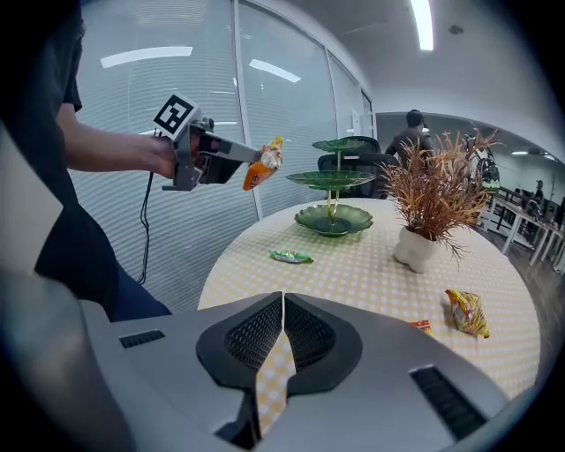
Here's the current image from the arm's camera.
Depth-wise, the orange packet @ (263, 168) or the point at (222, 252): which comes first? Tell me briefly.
The closer one is the orange packet @ (263, 168).
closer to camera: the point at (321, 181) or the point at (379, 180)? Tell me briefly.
The point at (321, 181).
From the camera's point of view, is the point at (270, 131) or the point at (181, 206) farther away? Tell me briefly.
The point at (270, 131) is the more distant one.
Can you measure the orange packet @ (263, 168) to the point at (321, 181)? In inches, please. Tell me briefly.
roughly 4.3 inches
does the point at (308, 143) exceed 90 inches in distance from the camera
No.
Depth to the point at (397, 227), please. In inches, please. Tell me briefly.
I'd say 15.0 inches.
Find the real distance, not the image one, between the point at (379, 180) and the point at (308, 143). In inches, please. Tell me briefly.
Close to 23.9 inches.
